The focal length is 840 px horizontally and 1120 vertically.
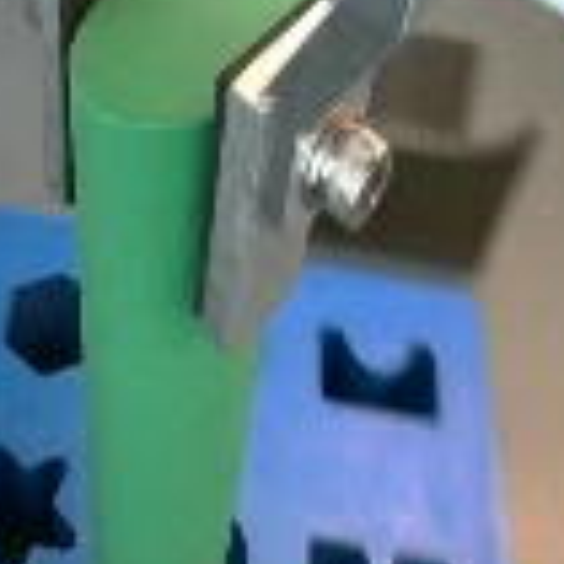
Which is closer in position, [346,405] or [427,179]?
[346,405]

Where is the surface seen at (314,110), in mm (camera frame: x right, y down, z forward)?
(4, -18, 121)

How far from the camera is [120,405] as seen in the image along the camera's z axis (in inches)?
6.50

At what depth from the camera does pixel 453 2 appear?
0.615 m

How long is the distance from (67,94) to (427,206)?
13.22 inches

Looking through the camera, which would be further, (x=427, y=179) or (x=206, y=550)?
(x=427, y=179)

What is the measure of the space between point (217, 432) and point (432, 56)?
382 mm

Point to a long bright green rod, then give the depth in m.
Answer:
(158, 292), 0.146 m

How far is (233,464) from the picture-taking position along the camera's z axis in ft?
0.637

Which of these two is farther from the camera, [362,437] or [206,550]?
[362,437]

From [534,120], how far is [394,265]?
14.2 cm

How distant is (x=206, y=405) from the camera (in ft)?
0.552

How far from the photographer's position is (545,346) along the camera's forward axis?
47.2 centimetres

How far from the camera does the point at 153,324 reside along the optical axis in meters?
0.150

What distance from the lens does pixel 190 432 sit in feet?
0.560

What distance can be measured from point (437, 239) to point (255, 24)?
34.7 centimetres

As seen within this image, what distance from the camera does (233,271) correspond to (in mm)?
133

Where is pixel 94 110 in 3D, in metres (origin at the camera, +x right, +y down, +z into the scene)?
(-0.029, -0.020, 0.128)
